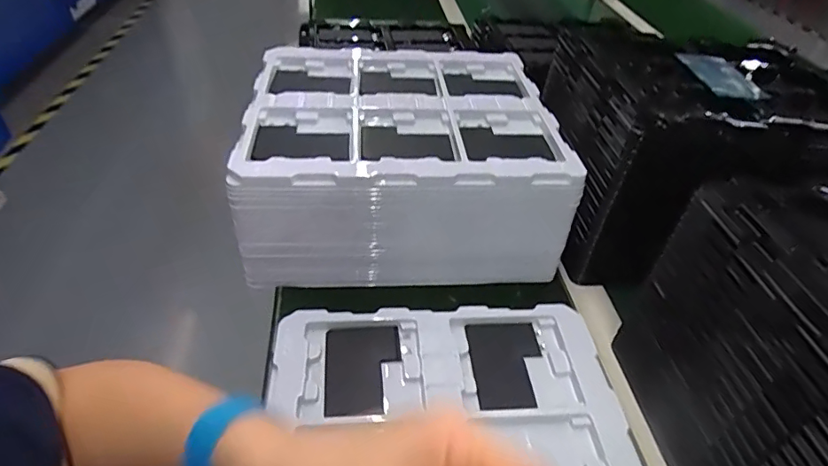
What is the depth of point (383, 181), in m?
0.513
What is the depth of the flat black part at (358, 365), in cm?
45.5
